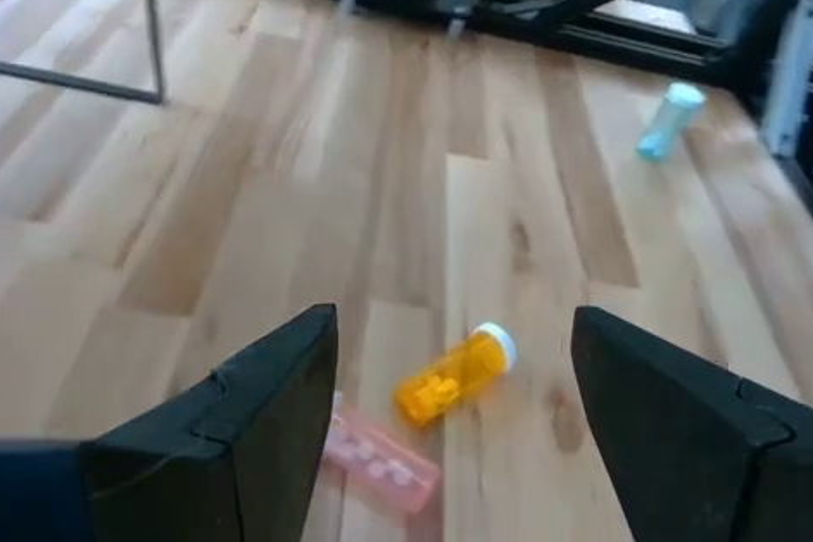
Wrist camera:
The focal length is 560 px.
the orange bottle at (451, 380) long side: 65 mm
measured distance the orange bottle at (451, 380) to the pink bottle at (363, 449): 55 mm
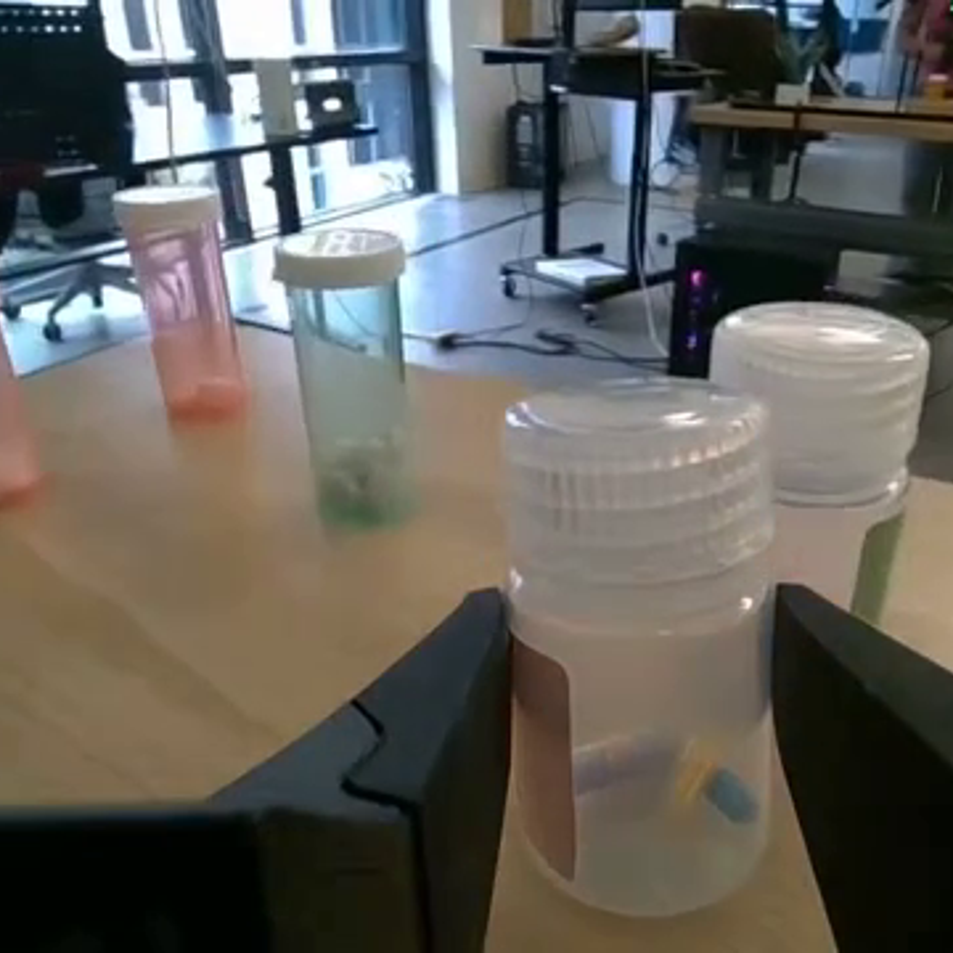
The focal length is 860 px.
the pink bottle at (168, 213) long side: 63 mm
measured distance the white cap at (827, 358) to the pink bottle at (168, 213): 174 mm
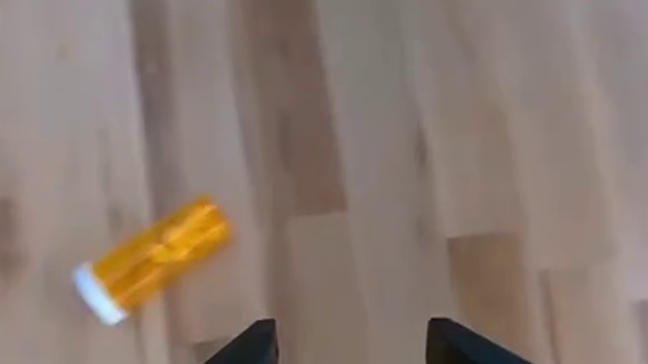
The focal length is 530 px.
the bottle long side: 65 mm
